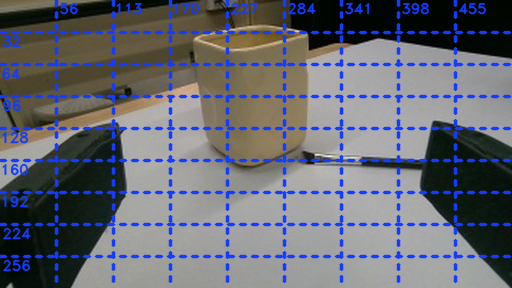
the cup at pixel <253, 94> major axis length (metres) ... 0.14
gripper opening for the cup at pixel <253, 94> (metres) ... 0.10
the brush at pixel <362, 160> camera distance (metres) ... 0.27
